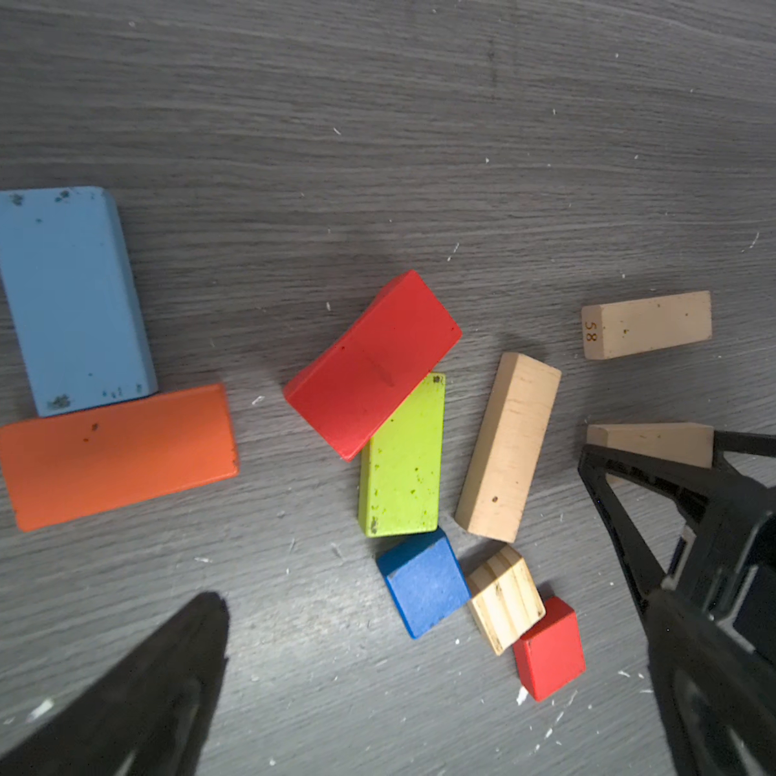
Grasp planning: width of the red block at [354, 386] (centimetres)?
Answer: 3.0 centimetres
How long is the red block at [354, 386] (centimetres)?
Answer: 5.9 centimetres
For the log: distance between the light blue plank at [56, 235] and the red block at [354, 386] (centimetres)?
Answer: 9.5 centimetres
Camera distance of the lime green plank at [401, 456] (centimetres)?
Answer: 16.8 centimetres
